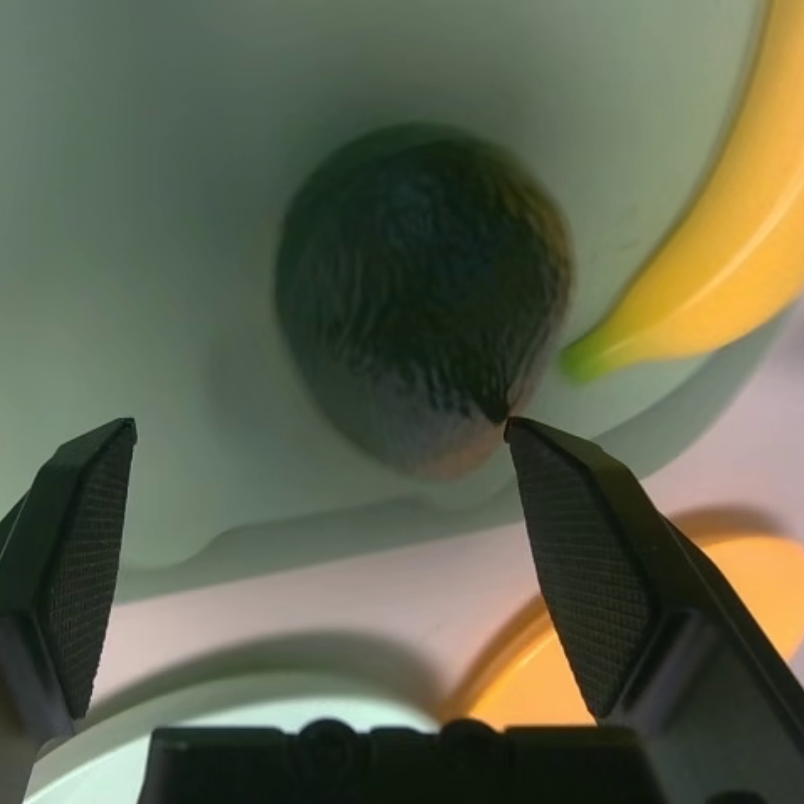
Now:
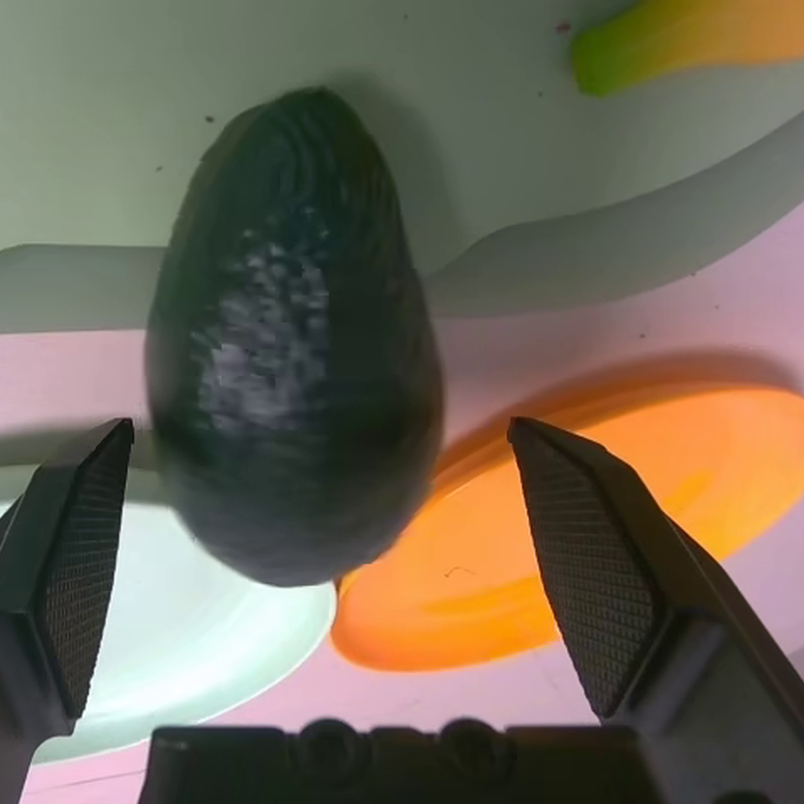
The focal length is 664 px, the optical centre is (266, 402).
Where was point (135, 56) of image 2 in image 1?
[280, 396]
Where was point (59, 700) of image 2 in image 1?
on the gripper
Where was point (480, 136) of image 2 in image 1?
hidden
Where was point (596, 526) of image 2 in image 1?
on the gripper
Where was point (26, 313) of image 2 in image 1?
[187, 564]
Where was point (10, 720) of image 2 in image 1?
on the gripper
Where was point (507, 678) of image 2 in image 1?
out of view
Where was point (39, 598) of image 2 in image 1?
on the gripper
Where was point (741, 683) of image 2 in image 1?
on the gripper
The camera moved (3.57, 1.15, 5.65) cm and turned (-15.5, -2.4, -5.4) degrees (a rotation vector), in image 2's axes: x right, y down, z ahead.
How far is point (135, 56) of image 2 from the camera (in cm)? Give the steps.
Match in image 1: (280, 396)
Lens distortion: small
Without the rotation = (280, 396) rotated by (15.5, 2.4, 5.4) degrees = (318, 214)
Shift in x = 318 - 135 = 183 px
Pixels from centre = 318 - 266 = 52 px
Depth = (focal length · move right - pixels from centre · move ahead) / shift = (664 · 3.57 - 52 · 5.65) / 183 = (2370.48 - 293.8) / 183 = 2076.68 / 183 = 11.3 cm
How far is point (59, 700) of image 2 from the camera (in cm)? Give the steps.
Match in image 1: it moves with the camera, so can't triangulate
Depth ≈ 9.0 cm
